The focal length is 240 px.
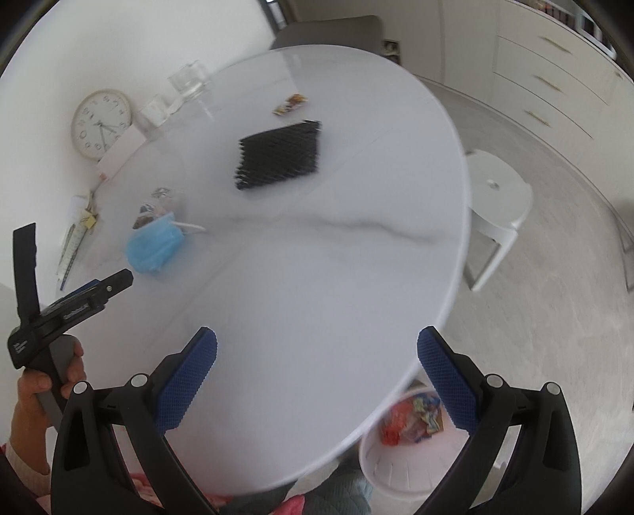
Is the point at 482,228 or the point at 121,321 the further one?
the point at 482,228

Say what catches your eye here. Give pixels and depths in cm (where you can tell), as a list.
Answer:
- mesh (279, 155)
- white bin (400, 452): 45.2 cm
- white stool (495, 206): 53.7 cm
- mask (155, 246): 29.9 cm
- clock (101, 124)
- small wrapper (291, 104): 37.1 cm

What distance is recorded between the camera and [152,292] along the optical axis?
0.317 metres

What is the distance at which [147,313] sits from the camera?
1.002ft

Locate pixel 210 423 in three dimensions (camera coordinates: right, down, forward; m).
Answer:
(-0.124, 0.190, 0.220)

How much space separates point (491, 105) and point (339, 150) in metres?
1.756

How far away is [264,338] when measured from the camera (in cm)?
24.4

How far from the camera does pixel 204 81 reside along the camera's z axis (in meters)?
0.610

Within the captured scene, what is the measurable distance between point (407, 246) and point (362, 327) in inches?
3.68

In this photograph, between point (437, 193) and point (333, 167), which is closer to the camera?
point (437, 193)

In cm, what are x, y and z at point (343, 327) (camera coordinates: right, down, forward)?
(2.6, 6.4, 22.7)

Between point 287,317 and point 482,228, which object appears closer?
point 287,317

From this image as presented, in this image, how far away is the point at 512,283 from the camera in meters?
0.807

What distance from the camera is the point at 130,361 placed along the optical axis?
11.16 inches

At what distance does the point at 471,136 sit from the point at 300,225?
1.491 metres

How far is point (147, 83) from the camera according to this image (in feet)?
1.724

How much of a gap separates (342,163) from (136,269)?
1.120 ft

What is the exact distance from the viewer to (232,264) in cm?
29.1
